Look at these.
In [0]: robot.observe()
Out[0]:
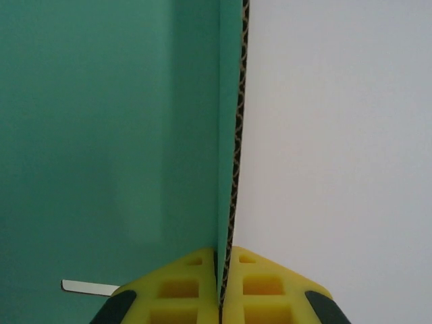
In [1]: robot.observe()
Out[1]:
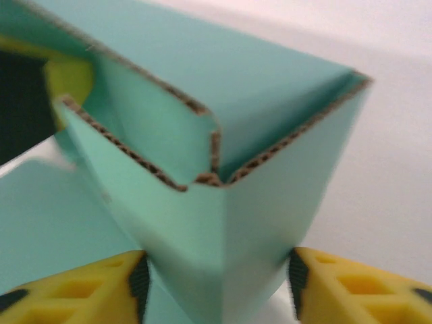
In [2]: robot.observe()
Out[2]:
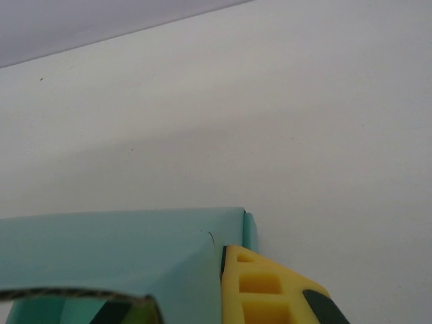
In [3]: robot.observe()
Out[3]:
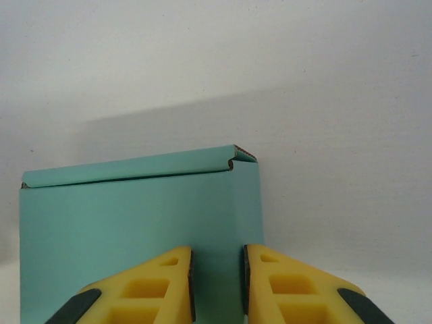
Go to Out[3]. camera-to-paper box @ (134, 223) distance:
9.7 cm
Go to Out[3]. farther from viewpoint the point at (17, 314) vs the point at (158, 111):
the point at (17, 314)
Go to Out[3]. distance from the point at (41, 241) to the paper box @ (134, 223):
5.1 cm
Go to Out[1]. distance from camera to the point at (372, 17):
16.4 cm
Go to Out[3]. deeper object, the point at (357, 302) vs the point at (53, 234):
the point at (53, 234)
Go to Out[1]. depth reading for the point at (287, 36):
17.7 cm
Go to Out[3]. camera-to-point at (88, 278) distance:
10.4 cm
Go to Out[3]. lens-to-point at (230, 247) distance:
8.3 cm
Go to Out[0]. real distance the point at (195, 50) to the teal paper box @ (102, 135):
4.7 cm
